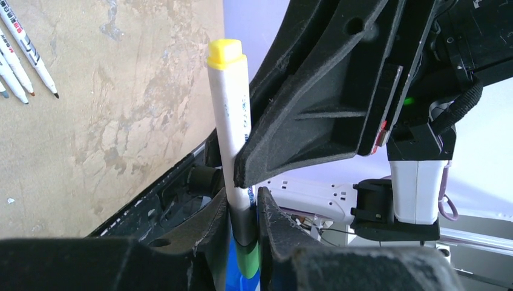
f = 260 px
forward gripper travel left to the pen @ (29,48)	15.5 centimeters
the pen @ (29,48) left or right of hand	left
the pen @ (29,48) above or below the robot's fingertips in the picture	above
